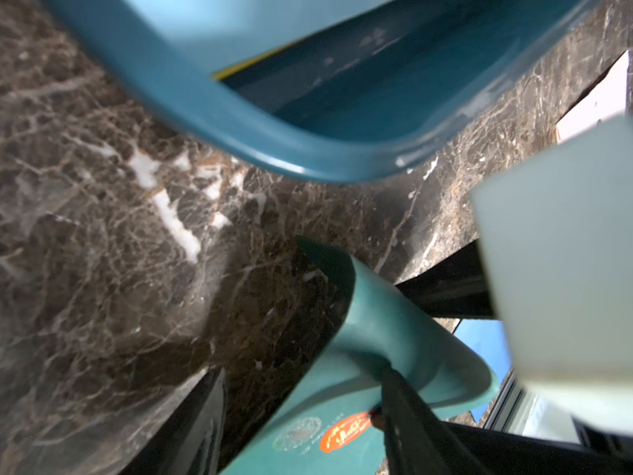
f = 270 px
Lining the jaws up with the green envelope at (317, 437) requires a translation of 1 centimetre to the right and 3 centimetres down.
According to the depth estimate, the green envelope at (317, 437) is 11 centimetres from the camera.
